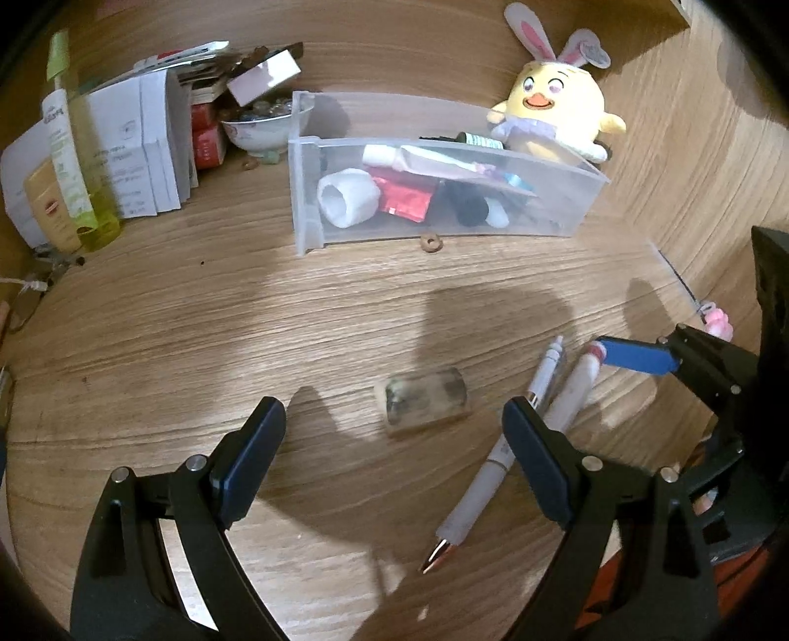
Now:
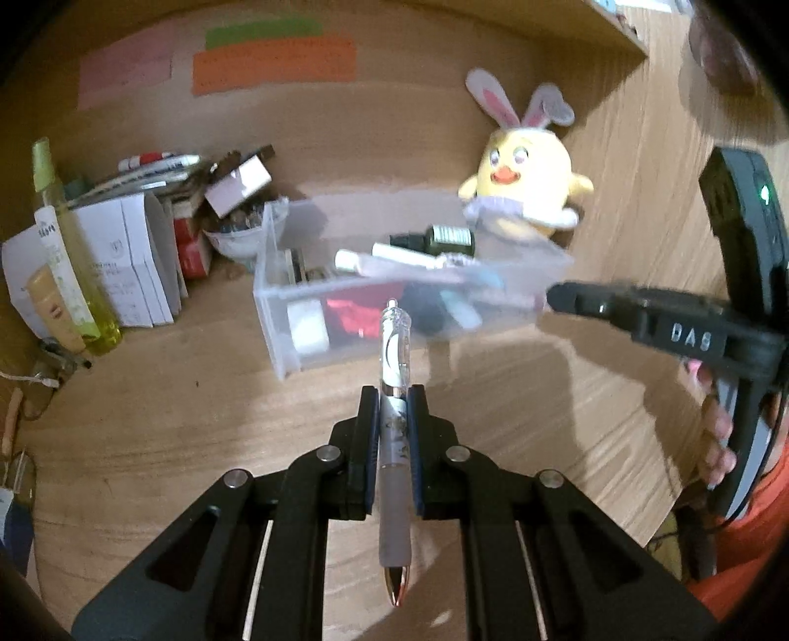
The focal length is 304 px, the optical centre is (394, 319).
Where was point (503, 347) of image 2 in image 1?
[537, 252]
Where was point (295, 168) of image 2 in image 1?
[322, 71]
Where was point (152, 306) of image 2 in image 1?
[159, 192]
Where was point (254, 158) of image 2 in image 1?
[284, 52]
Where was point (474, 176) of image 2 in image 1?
[504, 102]
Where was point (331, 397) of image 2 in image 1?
[357, 273]
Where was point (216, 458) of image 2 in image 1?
[218, 339]
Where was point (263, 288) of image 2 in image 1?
[299, 138]
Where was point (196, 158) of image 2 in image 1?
[225, 44]
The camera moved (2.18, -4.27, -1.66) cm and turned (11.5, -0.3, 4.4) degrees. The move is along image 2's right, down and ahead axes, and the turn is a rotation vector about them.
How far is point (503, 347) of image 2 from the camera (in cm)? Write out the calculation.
In image 1: (537, 252)
Lens distortion: too large to triangulate
Depth ≈ 25.2 cm
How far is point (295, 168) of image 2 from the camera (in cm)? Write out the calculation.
In image 1: (322, 71)
Lens distortion: too large to triangulate
Depth ≈ 35.2 cm
